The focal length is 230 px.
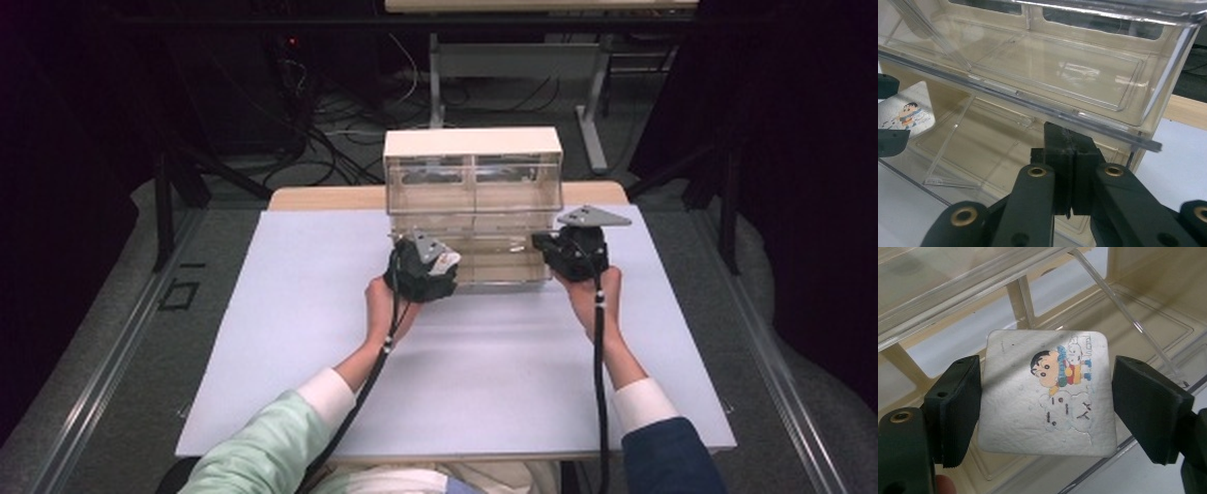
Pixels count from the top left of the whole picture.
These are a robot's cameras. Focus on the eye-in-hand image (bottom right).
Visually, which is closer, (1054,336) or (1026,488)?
(1054,336)

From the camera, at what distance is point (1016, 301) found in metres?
0.231

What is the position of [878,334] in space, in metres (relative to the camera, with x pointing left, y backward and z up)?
(0.066, -0.089, 0.015)

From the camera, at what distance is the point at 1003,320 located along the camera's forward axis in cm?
28.3

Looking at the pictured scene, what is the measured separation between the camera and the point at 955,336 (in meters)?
0.277

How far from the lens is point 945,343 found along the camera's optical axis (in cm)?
27.0

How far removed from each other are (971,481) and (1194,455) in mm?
154

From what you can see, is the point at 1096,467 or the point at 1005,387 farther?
the point at 1096,467

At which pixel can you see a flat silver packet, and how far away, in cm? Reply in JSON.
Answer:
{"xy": [1047, 392], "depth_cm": 8.9}

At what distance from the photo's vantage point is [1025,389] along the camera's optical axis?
8.9 cm

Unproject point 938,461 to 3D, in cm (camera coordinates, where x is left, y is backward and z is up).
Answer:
(3.2, -6.9, -2.8)

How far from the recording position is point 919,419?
0.063 metres

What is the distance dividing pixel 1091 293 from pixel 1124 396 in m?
0.223

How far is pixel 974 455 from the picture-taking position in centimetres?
18.0

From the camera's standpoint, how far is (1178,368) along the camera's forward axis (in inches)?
8.29

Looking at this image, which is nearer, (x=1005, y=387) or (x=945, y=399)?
(x=945, y=399)

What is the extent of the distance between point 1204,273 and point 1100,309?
9.7cm

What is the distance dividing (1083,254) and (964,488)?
13.18 inches
